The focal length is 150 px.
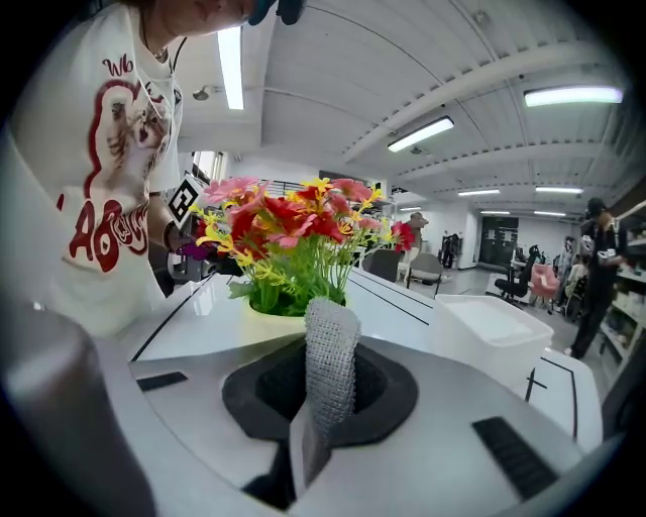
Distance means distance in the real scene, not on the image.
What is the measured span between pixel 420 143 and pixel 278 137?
116.50 inches

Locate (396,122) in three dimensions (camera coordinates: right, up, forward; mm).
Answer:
(1097, 2076, 1789)

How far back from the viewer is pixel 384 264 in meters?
1.60

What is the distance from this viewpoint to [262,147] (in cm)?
300.8

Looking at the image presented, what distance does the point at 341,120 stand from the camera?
2.14 metres

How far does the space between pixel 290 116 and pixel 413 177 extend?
348.7 cm

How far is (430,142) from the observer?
7.391 feet

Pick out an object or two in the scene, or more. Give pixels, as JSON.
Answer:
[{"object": "pot", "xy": [264, 320]}]

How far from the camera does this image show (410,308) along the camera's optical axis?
1.010 feet

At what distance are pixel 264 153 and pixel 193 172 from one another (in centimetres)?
262.6

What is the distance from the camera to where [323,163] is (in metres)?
3.94

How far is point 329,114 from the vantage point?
1998mm

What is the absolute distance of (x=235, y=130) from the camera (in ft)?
7.40

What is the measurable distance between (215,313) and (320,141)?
3719 mm

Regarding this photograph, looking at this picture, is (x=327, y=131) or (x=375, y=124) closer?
(x=375, y=124)

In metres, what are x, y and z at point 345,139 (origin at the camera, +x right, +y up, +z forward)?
(0.424, 2.445, 2.735)

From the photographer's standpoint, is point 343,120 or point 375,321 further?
point 343,120
